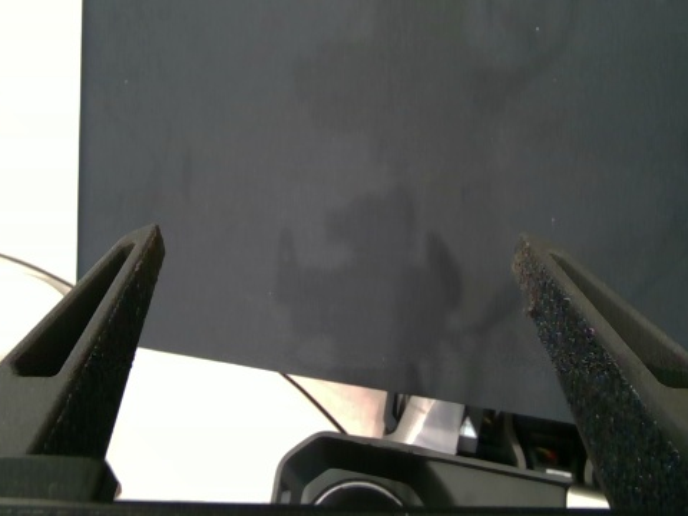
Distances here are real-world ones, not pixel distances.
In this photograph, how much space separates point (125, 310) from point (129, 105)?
295 millimetres

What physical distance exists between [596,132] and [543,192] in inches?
1.92

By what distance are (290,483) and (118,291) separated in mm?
345

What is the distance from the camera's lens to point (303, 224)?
33.8cm

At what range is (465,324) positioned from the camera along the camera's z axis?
1.114ft

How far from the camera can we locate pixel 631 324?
0.10 meters

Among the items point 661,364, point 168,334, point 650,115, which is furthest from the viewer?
point 168,334

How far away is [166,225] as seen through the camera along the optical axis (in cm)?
34.5

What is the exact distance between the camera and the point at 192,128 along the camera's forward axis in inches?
13.10

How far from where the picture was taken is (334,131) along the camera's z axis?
0.33 metres

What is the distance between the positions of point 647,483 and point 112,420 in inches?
3.73

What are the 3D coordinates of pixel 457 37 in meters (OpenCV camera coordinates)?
(0.074, -0.144, 0.312)

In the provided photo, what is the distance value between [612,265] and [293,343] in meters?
0.23

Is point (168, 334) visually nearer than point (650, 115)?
No

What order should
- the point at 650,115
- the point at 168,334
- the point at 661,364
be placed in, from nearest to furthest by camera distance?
the point at 661,364, the point at 650,115, the point at 168,334

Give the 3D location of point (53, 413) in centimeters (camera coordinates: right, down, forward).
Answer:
(-4.4, 2.4, 6.6)

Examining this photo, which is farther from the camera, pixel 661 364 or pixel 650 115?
pixel 650 115

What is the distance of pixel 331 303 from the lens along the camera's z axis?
1.133 feet

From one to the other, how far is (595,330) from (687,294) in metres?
0.29

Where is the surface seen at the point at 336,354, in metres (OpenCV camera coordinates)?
(-0.007, 0.073, 0.351)

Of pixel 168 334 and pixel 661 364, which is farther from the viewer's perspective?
pixel 168 334

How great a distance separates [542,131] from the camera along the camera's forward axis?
0.32m

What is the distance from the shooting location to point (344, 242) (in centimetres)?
33.8
